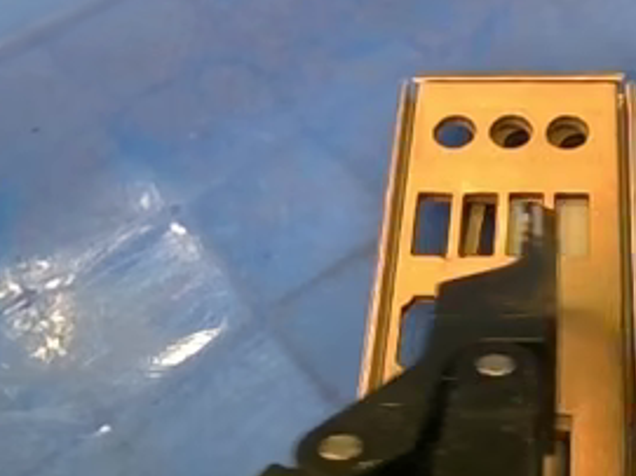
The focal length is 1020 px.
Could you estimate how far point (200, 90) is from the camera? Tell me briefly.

It's 0.221 metres away.

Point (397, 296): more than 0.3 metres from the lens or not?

No

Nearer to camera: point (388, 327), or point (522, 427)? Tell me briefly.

Point (522, 427).

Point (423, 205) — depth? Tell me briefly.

0.188 metres or so.

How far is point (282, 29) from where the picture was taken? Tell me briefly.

0.226 metres or so.

